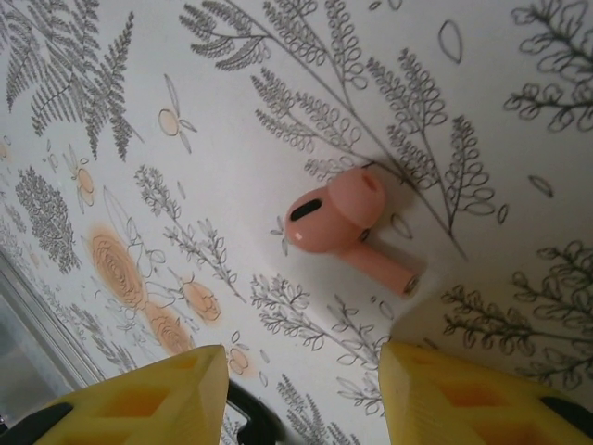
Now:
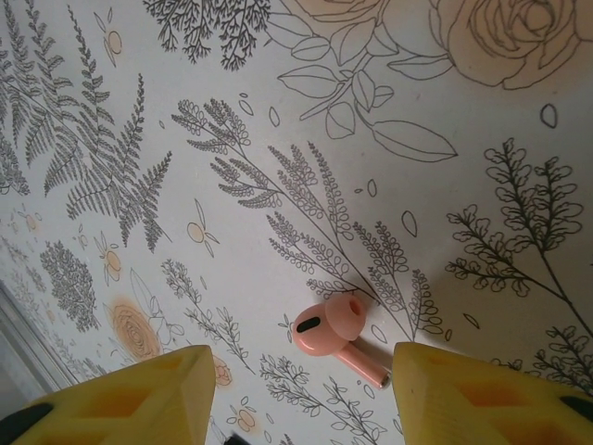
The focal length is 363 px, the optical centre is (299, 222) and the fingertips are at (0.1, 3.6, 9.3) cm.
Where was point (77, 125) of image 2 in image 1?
[27, 4]
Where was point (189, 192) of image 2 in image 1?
[157, 66]
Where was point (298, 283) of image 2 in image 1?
[294, 168]
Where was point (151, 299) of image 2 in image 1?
[128, 223]
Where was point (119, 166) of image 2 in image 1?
[78, 50]
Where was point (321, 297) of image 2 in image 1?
[324, 183]
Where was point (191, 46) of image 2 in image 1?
out of view
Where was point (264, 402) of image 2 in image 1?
[258, 337]
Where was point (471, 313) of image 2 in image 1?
[541, 174]
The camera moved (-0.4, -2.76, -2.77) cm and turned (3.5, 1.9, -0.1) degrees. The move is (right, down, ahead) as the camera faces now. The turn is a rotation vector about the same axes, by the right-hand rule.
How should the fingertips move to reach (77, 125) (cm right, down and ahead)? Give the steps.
In image 1: (27, 4)
Lens distortion: small
Without the rotation = (27, 4) rotated by (-3.5, -1.9, 0.1) degrees = (18, 28)
Disparity in y = 28 - 125 = -97 px
Pixels from centre = 28 - 222 = -194 px
Depth = (focal length · move down - pixels from centre · move ahead) / disparity = (363 · (-2.76) - (-194) · (-2.77)) / (-97) = (-1001.88 - 537.38) / (-97) = -1539.26 / (-97) = 15.9 cm
Right of the camera ≈ -9.9 cm
Down from the camera ≈ -4.3 cm
Offset = (right, down, depth) - fingertips = (-9.9, -4.3, 15.9) - (0.1, 3.6, 9.3) = (-10.0, -7.9, 6.6) cm
Would the fingertips close on that exact spot? no
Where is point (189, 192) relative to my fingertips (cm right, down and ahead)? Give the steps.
In image 1: (157, 66)
Lens distortion: small
Without the rotation = (157, 66) rotated by (-3.5, -1.9, 0.1) degrees = (147, 89)
Disparity in y = 89 - 192 = -103 px
Pixels from centre = 89 - 222 = -133 px
Depth = (focal length · move down - pixels from centre · move ahead) / disparity = (363 · (-2.76) - (-133) · (-2.77)) / (-103) = (-1001.88 - 368.41) / (-103) = -1370.29 / (-103) = 13.3 cm
Right of the camera = (x - centre x) · depth / focal length = (189 - 299) · 13.3 / 363 = -4.0 cm
Down from the camera = (y - centre y) · depth / focal length = (192 - 222) · 13.3 / 363 = -1.1 cm
Offset = (right, down, depth) - fingertips = (-4.0, -1.1, 13.3) - (0.1, 3.6, 9.3) = (-4.1, -4.7, 4.0) cm
Would the fingertips close on that exact spot? no
